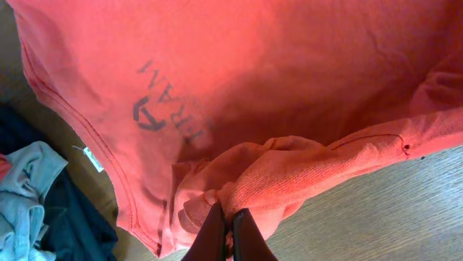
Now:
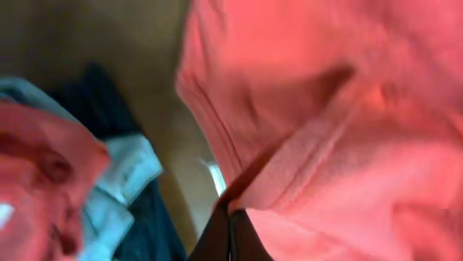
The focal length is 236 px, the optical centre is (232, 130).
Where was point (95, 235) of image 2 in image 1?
[12, 229]
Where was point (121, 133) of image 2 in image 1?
[27, 145]
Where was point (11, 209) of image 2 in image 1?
out of view
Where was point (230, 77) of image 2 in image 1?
[93, 72]
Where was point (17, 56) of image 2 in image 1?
out of view
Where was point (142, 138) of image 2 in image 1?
[39, 142]
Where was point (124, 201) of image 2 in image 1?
[29, 194]
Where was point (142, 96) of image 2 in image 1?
[39, 111]
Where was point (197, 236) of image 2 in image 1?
[119, 213]
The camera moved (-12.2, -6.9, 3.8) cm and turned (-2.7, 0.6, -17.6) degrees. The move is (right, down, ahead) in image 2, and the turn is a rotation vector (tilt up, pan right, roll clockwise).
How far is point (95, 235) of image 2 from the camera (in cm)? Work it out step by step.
Same point in image 1: (12, 229)
Lens distortion: small
Corrected for the turn = (12, 229) rotated by (2.7, -0.6, 17.6) degrees = (-8, 146)
Parallax in x = -8 - 95 = -103 px
Pixels from centre = -8 - 232 = -240 px
Depth = (focal length * move right - pixels from centre * move ahead) / parallax = (236 * (-12.2) - (-240) * 3.8) / (-103) = (-2879.2 - (-912)) / (-103) = -1967.2 / (-103) = 19.1 cm
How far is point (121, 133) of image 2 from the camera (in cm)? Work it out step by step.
Same point in image 1: (27, 145)
Lens distortion: small
Corrected for the turn = (27, 145) rotated by (2.7, -0.6, 17.6) degrees = (29, 70)
Parallax in x = 29 - 121 = -92 px
Pixels from centre = 29 - 232 = -203 px
Depth = (focal length * move right - pixels from centre * move ahead) / parallax = (236 * (-12.2) - (-203) * 3.8) / (-92) = (-2879.2 - (-771.4)) / (-92) = -2107.8 / (-92) = 22.9 cm
